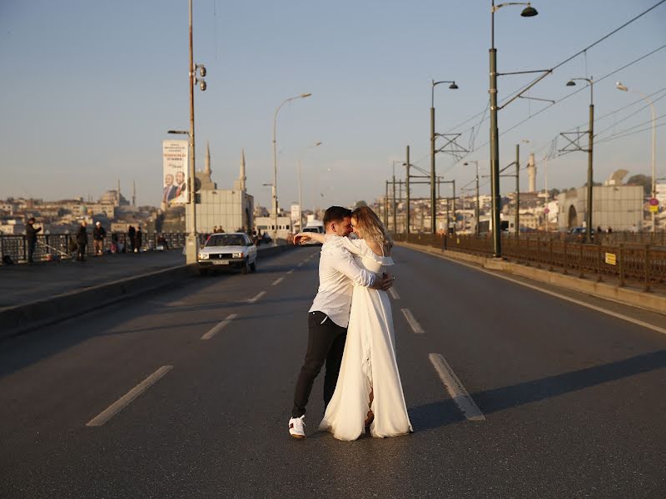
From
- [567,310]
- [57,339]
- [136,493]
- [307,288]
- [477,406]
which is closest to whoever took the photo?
[136,493]

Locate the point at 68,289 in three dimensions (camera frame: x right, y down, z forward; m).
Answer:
(-6.55, 0.98, 16.77)

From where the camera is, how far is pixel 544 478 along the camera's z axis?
4.29m

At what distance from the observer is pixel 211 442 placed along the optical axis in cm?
516

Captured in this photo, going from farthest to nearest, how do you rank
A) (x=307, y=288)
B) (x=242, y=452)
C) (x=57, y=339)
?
(x=307, y=288) → (x=57, y=339) → (x=242, y=452)

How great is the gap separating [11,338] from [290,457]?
7905 mm

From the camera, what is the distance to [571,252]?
68.3ft

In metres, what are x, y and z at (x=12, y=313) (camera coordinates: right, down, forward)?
(-5.50, 1.11, 11.61)

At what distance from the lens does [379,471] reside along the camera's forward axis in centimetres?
447

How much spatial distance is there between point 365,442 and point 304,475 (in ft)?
2.84

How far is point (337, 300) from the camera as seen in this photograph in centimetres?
518

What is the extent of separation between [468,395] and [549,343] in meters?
3.48

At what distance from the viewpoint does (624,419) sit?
18.5 ft

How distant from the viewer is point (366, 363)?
5.09 metres

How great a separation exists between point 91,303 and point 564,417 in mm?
12015

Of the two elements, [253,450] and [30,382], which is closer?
[253,450]

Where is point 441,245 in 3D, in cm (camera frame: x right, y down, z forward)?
(810, -28, 5035)

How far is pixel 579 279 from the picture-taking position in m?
18.1

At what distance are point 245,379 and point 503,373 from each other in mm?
2869

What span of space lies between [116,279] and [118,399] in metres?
14.3

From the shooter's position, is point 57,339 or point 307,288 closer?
point 57,339

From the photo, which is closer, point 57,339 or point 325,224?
point 325,224

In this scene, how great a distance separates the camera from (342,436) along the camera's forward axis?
514 centimetres
